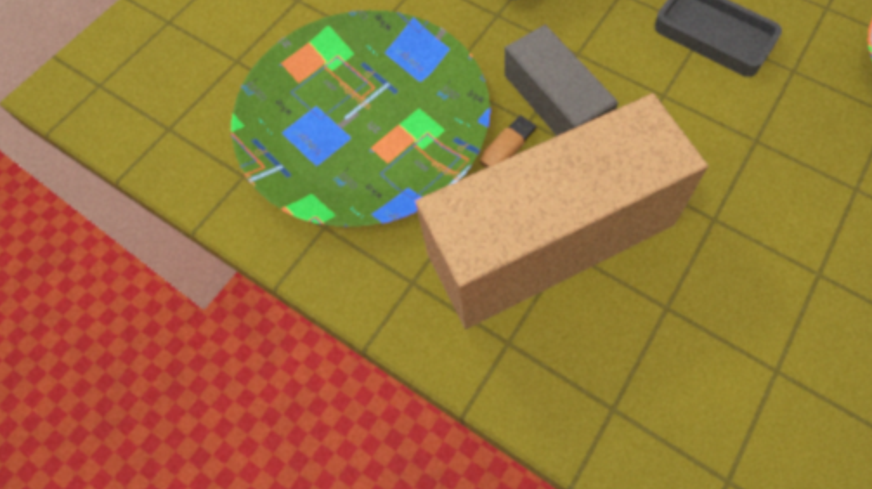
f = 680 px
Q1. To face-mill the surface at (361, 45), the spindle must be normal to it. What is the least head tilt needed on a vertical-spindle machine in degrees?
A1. 21°

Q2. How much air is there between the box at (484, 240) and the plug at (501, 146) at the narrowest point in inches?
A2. 1.1 inches

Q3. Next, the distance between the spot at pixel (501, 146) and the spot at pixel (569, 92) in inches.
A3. 1.9 inches

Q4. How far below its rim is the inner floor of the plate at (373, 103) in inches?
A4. 0.4 inches

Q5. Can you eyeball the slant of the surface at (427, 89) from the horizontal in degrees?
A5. 0°

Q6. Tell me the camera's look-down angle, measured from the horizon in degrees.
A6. 67°

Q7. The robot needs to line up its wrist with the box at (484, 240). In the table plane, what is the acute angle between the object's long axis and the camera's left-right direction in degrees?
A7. 25°

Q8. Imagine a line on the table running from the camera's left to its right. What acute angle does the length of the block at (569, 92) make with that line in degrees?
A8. 57°

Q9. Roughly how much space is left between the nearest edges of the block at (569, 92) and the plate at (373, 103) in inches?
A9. 0.6 inches

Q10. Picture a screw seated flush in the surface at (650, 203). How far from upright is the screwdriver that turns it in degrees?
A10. 89°

